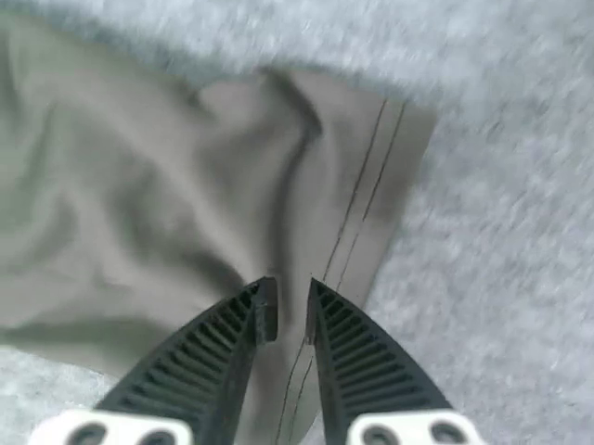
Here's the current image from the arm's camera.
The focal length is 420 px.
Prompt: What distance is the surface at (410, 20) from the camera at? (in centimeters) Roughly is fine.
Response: 15 centimeters

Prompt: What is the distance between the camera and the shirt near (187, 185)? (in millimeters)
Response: 155 millimeters

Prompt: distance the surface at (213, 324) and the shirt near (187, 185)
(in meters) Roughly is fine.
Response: 0.06 meters

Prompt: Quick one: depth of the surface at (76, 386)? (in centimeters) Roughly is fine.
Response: 21 centimeters

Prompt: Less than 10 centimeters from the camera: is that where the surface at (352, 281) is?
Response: no

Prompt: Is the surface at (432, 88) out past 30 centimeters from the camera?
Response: no

